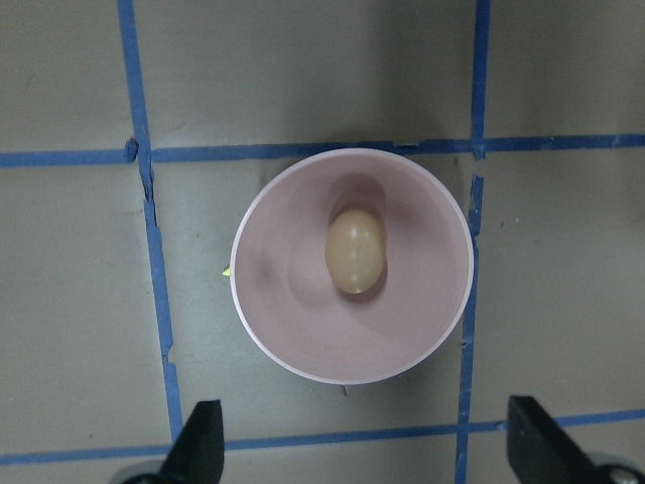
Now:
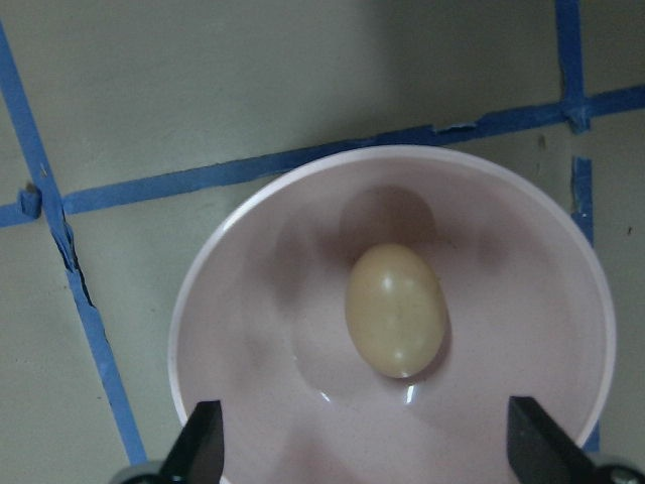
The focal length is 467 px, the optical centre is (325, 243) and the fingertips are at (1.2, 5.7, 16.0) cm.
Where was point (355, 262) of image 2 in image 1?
[335, 218]
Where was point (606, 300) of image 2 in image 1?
[471, 254]
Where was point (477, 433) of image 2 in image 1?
[393, 332]
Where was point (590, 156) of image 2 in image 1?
[483, 175]
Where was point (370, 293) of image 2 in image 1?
[342, 238]
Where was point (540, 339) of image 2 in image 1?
[436, 278]
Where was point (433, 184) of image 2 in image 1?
[389, 176]
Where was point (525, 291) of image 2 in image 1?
[432, 248]
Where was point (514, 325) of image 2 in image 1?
[424, 268]
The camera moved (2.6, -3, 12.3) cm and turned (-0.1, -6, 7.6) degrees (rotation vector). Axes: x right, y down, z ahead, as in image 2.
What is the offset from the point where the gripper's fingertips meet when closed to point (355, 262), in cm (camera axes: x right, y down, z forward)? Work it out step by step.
In image 1: (335, 218)
Lens distortion: small
Corrected for the turn = (335, 218) rotated by (0.1, 6, -7.6) degrees = (381, 213)
Disparity in y = 213 − 262 = -49 px
Pixels from centre = 213 − 243 = -30 px
Depth = (focal length × move down − pixels from centre × move ahead) / disparity = (467 × (-3) − (-30) × 12.3) / (-49) = (-1401 − (-369)) / (-49) = -1032 / (-49) = 21.1 cm
Right of the camera = (x − centre x) × depth / focal length = (355 − 325) × 21.1 / 467 = 1.4 cm
Down from the camera = (y − centre y) × depth / focal length = (262 − 243) × 21.1 / 467 = 0.9 cm
Offset = (right, down, depth) − fingertips = (1.4, 0.9, 21.1) − (1.2, 5.7, 16.0) = (0.2, -4.8, 5.1) cm
Is that point where the fingertips would close? no
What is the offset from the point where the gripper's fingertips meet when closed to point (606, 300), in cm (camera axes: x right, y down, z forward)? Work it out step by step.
In image 1: (471, 254)
Lens distortion: small
Corrected for the turn = (471, 254) rotated by (0.1, 6, -7.6) degrees = (527, 230)
Disparity in x = 527 − 606 = -79 px
Pixels from centre = 527 − 325 = 202 px
Depth = (focal length × move right − pixels from centre × move ahead) / disparity = (467 × 2.6 − 202 × 12.3) / (-79) = (1214.2 − 2484.6) / (-79) = -1270.4 / (-79) = 16.1 cm
Right of the camera = (x − centre x) × depth / focal length = (606 − 325) × 16.1 / 467 = 9.7 cm
Down from the camera = (y − centre y) × depth / focal length = (300 − 243) × 16.1 / 467 = 2.0 cm
Offset = (right, down, depth) − fingertips = (9.7, 2.0, 16.1) − (1.2, 5.7, 16.0) = (8.5, -3.7, 0.1) cm
Is that point where the fingertips would close? no
